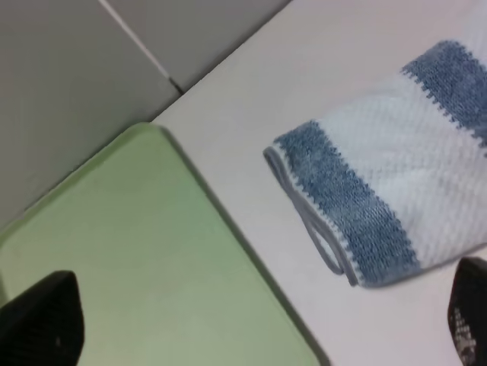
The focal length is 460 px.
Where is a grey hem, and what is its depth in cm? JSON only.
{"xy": [312, 220], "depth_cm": 41.4}
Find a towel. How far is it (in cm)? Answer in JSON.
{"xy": [383, 177], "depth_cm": 38.8}
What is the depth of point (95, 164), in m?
0.57
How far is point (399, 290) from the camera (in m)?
0.38
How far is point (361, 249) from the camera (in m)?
0.37
